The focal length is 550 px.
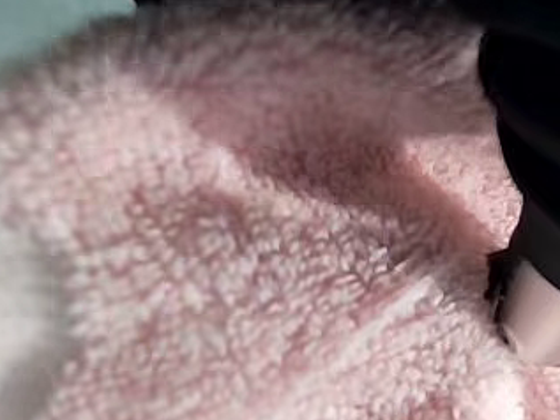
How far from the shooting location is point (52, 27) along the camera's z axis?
19.7cm

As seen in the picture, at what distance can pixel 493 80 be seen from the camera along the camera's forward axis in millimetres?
93

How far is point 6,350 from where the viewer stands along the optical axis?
14.3 cm

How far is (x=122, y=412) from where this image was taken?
0.13 metres

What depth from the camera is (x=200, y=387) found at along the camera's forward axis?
122 millimetres

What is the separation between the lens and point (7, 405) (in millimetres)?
138
